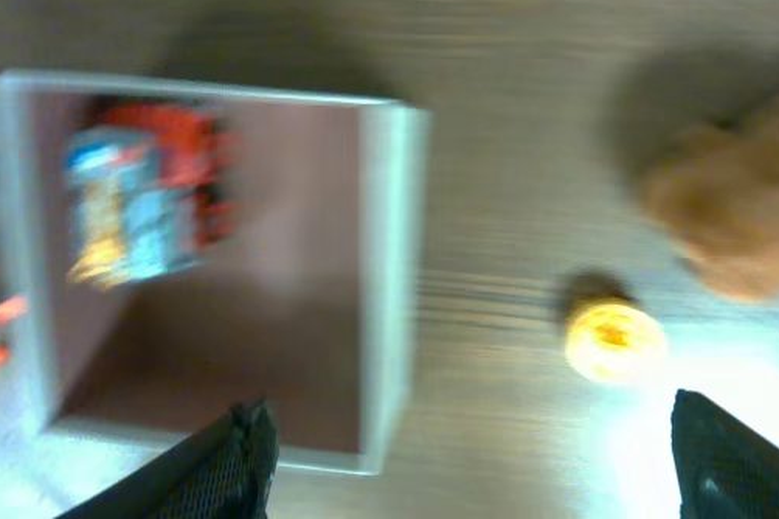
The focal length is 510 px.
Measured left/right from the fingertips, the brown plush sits 15.1 cm right.
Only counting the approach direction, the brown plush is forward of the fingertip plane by 16.4 cm.
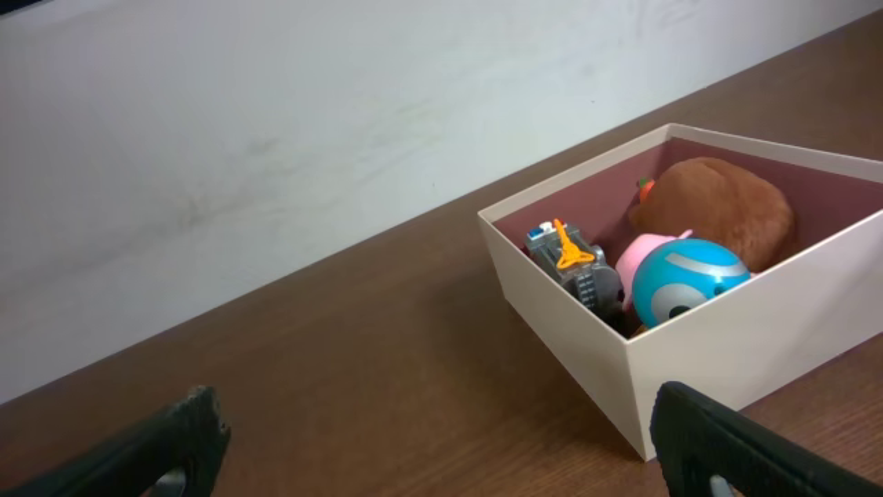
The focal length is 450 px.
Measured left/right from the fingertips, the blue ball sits 13.5 cm right.
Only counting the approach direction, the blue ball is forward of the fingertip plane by 14.2 cm.
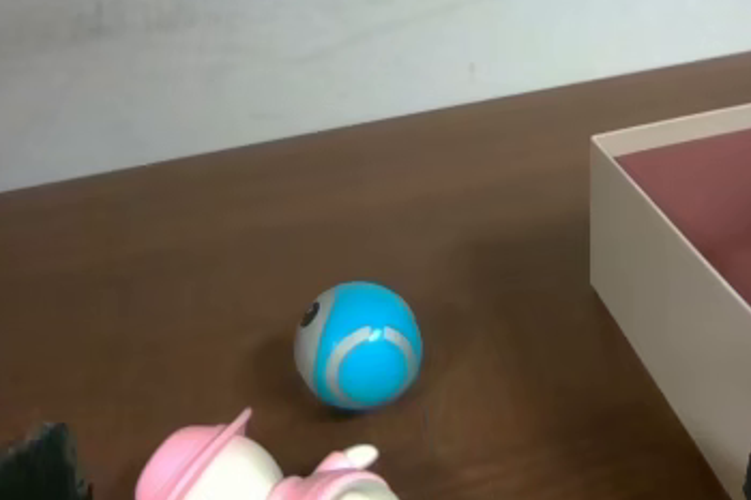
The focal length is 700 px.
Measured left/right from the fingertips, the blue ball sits 2.6 cm left.
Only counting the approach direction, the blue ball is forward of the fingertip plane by 17.4 cm.
